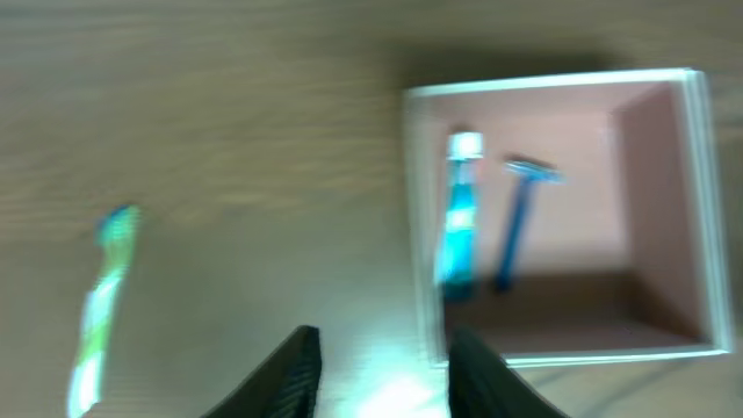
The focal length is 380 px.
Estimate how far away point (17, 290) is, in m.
0.357
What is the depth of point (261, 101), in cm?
35.7
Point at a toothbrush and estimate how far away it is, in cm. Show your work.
Location: (117, 231)
Edges: (83, 308), (113, 314)
Span in the image = √((113 - 83)² + (314 - 308)²) = 31 px
Physical span ≈ 3.0 cm
Distance = focal length · physical span / span in the image = 380 · 3.0 / 31 = 36.8 cm
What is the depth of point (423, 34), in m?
0.353
